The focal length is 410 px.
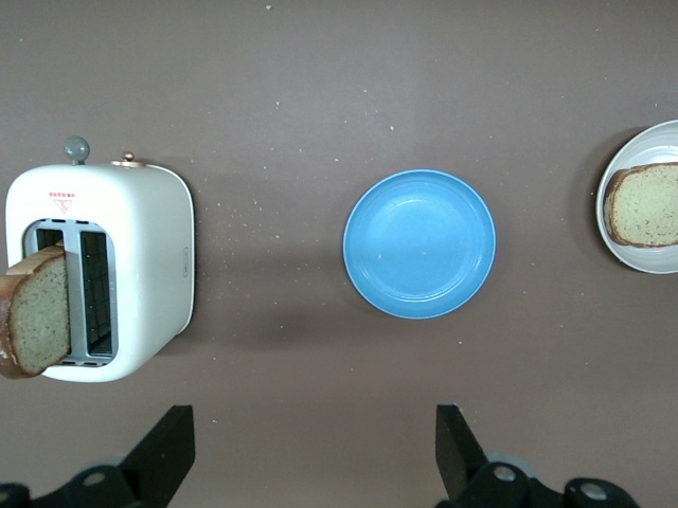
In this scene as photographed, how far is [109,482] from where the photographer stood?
0.102 metres

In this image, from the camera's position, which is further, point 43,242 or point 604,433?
point 604,433

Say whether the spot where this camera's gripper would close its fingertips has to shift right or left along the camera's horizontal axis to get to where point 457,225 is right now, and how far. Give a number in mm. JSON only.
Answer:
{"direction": "right", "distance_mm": 162}

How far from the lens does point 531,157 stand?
53.9 cm

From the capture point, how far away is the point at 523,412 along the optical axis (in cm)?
61.3

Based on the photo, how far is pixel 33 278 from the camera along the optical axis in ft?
1.166

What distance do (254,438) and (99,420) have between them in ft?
0.764

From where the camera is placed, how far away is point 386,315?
580 millimetres

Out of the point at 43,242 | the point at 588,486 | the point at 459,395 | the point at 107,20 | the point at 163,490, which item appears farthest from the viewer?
the point at 459,395

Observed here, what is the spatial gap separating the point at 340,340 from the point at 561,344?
322 millimetres

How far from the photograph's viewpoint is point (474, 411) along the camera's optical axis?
61.2cm

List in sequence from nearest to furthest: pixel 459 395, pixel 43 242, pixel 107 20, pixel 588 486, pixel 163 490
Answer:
1. pixel 588 486
2. pixel 163 490
3. pixel 43 242
4. pixel 107 20
5. pixel 459 395

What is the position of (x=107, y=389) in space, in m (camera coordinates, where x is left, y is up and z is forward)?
(0.344, -0.193, 0.597)

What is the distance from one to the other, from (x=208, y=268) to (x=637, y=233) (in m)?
0.583

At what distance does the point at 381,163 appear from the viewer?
1.764 ft

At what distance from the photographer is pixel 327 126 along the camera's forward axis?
52.7 cm

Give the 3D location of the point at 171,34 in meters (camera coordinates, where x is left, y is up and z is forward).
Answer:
(0.211, 0.277, 0.502)

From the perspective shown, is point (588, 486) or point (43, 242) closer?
point (588, 486)

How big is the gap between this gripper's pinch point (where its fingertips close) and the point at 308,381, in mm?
451

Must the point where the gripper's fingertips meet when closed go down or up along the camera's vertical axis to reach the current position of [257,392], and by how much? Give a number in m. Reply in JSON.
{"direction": "down", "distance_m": 0.134}

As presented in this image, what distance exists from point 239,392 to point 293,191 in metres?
0.303

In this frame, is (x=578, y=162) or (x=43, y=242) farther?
(x=578, y=162)

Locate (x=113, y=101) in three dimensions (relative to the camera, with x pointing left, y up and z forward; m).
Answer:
(0.290, 0.200, 0.516)

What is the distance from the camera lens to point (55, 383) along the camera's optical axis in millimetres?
594

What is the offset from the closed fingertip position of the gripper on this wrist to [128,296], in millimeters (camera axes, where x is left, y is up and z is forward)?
(200, 24, 238)

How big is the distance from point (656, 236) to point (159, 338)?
64.7 centimetres

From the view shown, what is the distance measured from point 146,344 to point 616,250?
59.9 cm
